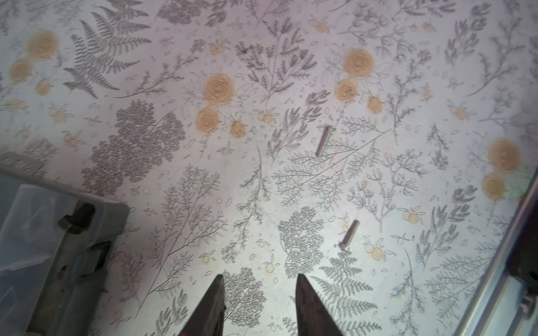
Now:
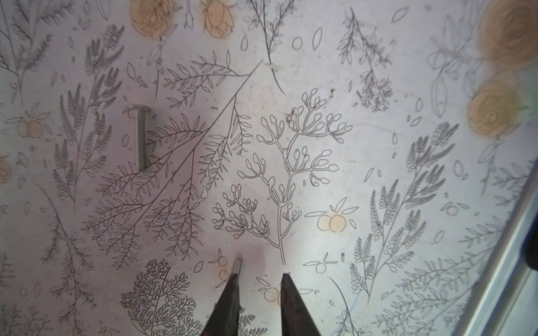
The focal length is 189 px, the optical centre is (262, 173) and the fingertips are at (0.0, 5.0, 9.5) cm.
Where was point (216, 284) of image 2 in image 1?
[339, 232]
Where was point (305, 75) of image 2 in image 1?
[409, 141]
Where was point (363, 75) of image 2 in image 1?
[436, 151]
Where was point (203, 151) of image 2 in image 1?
[352, 158]
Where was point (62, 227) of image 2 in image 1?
[260, 171]
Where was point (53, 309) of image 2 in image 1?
[233, 217]
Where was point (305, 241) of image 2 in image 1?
[394, 222]
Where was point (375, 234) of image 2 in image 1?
[432, 230]
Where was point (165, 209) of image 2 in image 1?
[323, 180]
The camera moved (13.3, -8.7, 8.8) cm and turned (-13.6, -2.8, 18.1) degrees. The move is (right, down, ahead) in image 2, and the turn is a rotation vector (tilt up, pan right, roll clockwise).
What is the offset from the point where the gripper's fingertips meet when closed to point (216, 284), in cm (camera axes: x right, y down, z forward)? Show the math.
In image 1: (339, 232)
Lens distortion: small
With the camera's turn undone = (339, 232) rotated by (13.6, 2.8, -18.1) degrees = (355, 159)
Shift in x = 355 − 216 = 139 px
Pixels from centre = 355 − 262 = 93 px
Depth = (focal length × move right − pixels from centre × move ahead) / shift = (189 × 13.3 − 93 × 8.8) / 139 = (2513.7 − 818.4) / 139 = 1695.3 / 139 = 12.2 cm
Right of the camera ≈ -3.0 cm
Down from the camera ≈ 6.6 cm
Offset = (right, down, depth) − fingertips = (-3.0, 6.6, 12.2) − (0.0, 5.0, 9.5) = (-3.0, 1.6, 2.7) cm
Between the fingers? no
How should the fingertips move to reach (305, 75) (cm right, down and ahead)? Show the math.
In image 1: (409, 141)
Lens distortion: small
With the camera's turn undone = (409, 141) rotated by (13.6, 2.8, -18.1) degrees = (414, 36)
Shift in x = 414 − 305 = 109 px
Pixels from centre = 414 − 262 = 152 px
Depth = (focal length × move right − pixels from centre × move ahead) / shift = (189 × 13.3 − 152 × 8.8) / 109 = (2513.7 − 1337.6) / 109 = 1176.1 / 109 = 10.8 cm
Right of the camera ≈ 2.4 cm
Down from the camera ≈ -5.3 cm
Offset = (right, down, depth) − fingertips = (2.4, -5.3, 10.8) − (0.0, 5.0, 9.5) = (2.4, -10.3, 1.3) cm
Between the fingers? no
